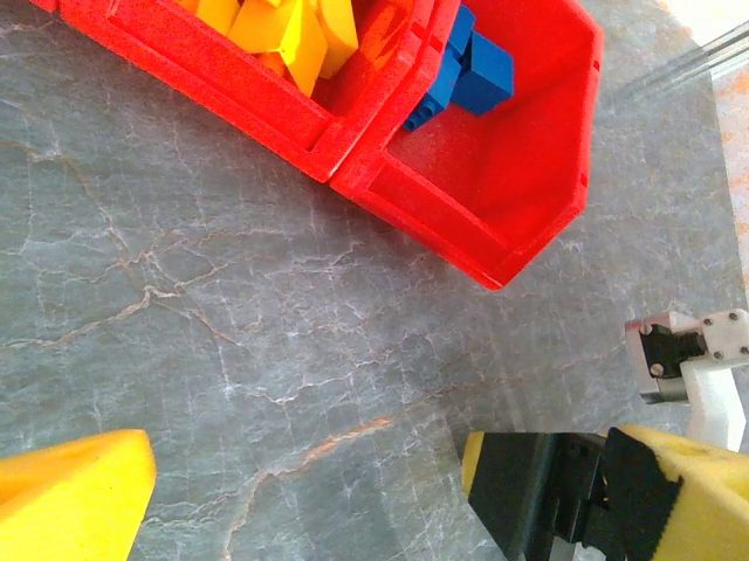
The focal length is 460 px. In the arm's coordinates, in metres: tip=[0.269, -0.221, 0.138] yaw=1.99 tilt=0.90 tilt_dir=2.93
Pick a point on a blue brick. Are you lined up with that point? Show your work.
Blue brick: pixel (464, 23)
Spot straight below the gripper: (201, 421)
Gap right in the picture ≈ 0.131 m
Gap up in the picture ≈ 0.236 m
Picture right, in the arm's axes = (cos(yaw), sin(yaw)) = (cos(1.99), sin(1.99)) = (-0.407, 0.913)
Picture up, in the arm's axes = (-sin(yaw), cos(yaw)) = (-0.913, -0.407)
Move = gap right × picture right + gap up × picture up = 0.131 × (-0.407, 0.913) + 0.236 × (-0.913, -0.407) = (-0.269, 0.024) m
Target = tip + move = (0.269, -0.221) + (-0.269, 0.024) = (0.000, -0.197) m
Length of the move = √((-0.269)² + 0.024²) = 0.270 m
Lined up (within 0.02 m)? 0.270 ≥ 0.02, so no
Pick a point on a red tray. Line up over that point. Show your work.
Red tray: pixel (485, 187)
Spot straight below the gripper: (201, 421)
Gap right in the picture ≈ 0.173 m
Gap up in the picture ≈ 0.145 m
Picture right, in the arm's axes = (cos(yaw), sin(yaw)) = (cos(1.99), sin(1.99)) = (-0.407, 0.913)
Picture up, in the arm's axes = (-sin(yaw), cos(yaw)) = (-0.913, -0.407)
Move = gap right × picture right + gap up × picture up = 0.173 × (-0.407, 0.913) + 0.145 × (-0.913, -0.407) = (-0.203, 0.099) m
Target = tip + move = (0.269, -0.221) + (-0.203, 0.099) = (0.066, -0.122) m
Length of the move = √((-0.203)² + 0.099²) = 0.226 m
Lined up before the move (within 0.02 m)? 0.226 ≥ 0.02, so no
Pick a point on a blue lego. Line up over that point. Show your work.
Blue lego: pixel (485, 84)
Spot straight below the gripper: (201, 421)
Gap right in the picture ≈ 0.153 m
Gap up in the picture ≈ 0.204 m
Picture right, in the arm's axes = (cos(yaw), sin(yaw)) = (cos(1.99), sin(1.99)) = (-0.407, 0.913)
Picture up, in the arm's axes = (-sin(yaw), cos(yaw)) = (-0.913, -0.407)
Move = gap right × picture right + gap up × picture up = 0.153 × (-0.407, 0.913) + 0.204 × (-0.913, -0.407) = (-0.249, 0.057) m
Target = tip + move = (0.269, -0.221) + (-0.249, 0.057) = (0.020, -0.164) m
Length of the move = √((-0.249)² + 0.057²) = 0.255 m
Lined up before the move (within 0.02 m)? 0.255 ≥ 0.02, so no
